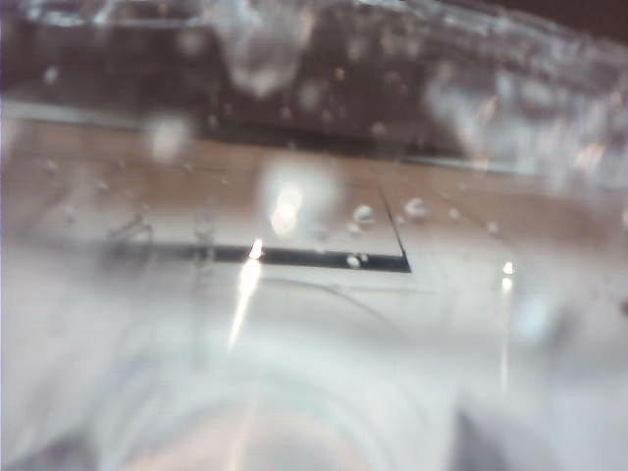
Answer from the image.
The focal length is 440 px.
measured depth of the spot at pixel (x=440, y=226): 31.9 cm
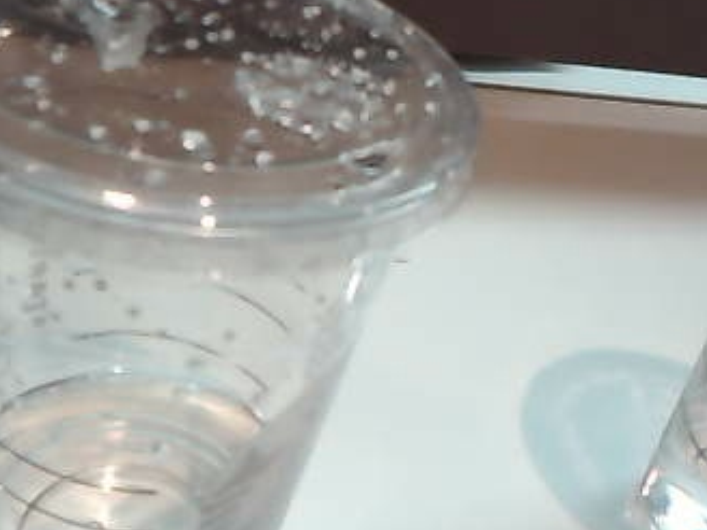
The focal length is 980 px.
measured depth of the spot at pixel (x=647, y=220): 45.5 cm
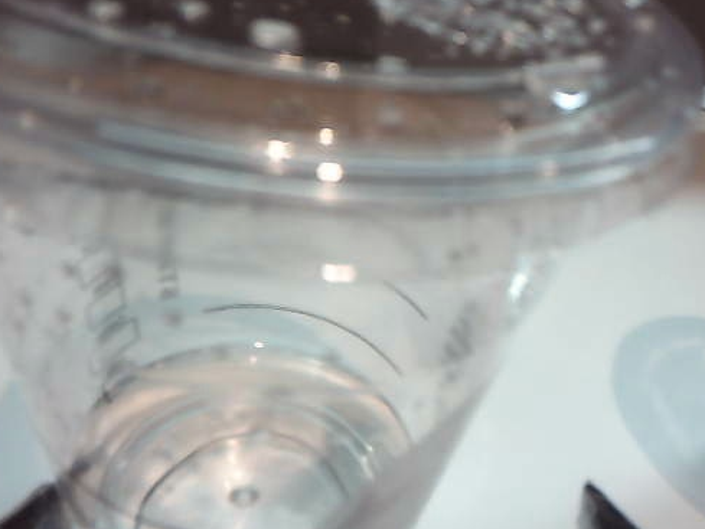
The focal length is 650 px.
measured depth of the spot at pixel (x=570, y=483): 20.2 cm
